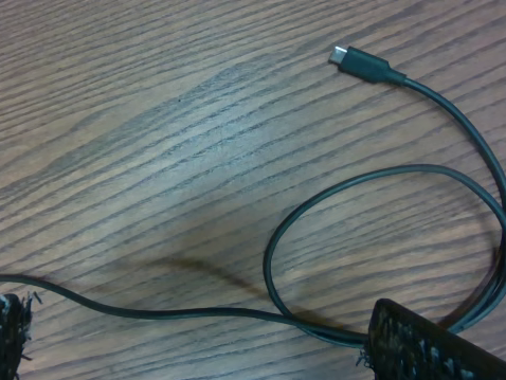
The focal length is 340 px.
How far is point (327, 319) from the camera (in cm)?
18.5
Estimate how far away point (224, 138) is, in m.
0.193
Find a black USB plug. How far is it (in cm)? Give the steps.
Position in the image: (357, 62)
Endpoints: (331, 53), (403, 81)
Size in pixels = √((403 - 331)² + (81 - 53)²) = 77 px
Physical size ≈ 4.1 cm
Depth = focal length · physical size / size in pixels = 340 · 4.1 / 77 = 18.1 cm
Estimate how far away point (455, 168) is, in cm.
18.7
